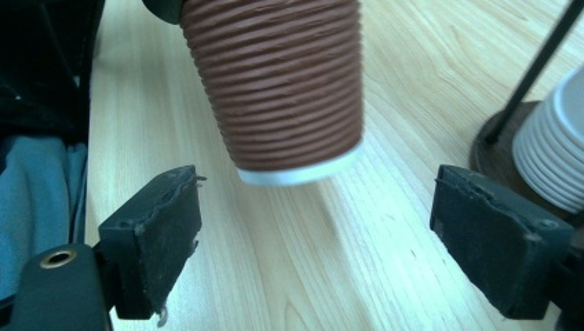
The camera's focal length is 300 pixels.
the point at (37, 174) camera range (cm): 22
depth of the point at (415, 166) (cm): 21
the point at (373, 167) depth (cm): 21
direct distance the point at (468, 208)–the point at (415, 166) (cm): 14
